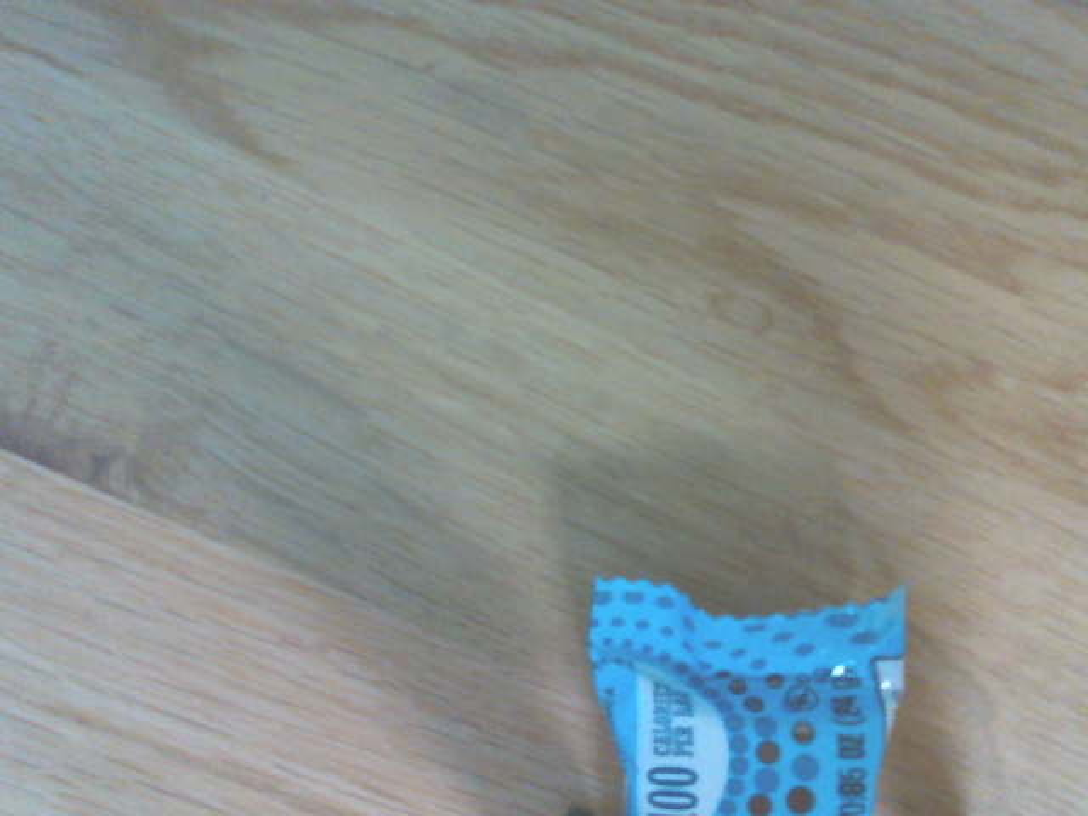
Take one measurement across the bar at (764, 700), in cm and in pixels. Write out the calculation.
Actual size ≈ 3.7 cm
Edge pixels: (599, 696), (898, 705)
Size in the image = √((898 - 599)² + (705 - 696)²) = 299 px
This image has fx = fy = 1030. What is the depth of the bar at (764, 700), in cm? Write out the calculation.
Distance = focal length · actual size / size in the image = 1030 · 3.7 / 299 = 12.7 cm
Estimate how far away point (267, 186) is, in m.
0.14
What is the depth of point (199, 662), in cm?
14.1
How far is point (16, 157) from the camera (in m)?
0.14
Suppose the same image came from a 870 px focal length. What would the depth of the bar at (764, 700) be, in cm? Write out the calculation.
Distance = focal length · actual size / size in the image = 870 · 3.7 / 299 = 10.8 cm
